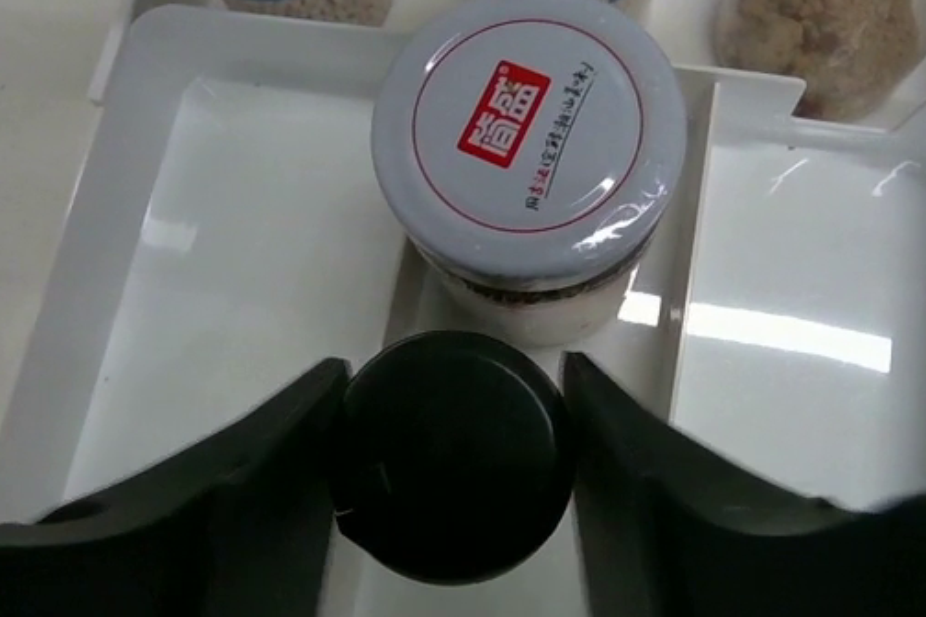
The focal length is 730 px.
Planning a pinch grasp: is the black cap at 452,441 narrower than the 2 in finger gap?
yes
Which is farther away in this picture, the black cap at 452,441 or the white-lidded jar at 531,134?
the white-lidded jar
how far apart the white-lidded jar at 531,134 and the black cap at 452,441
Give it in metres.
around 0.060 m
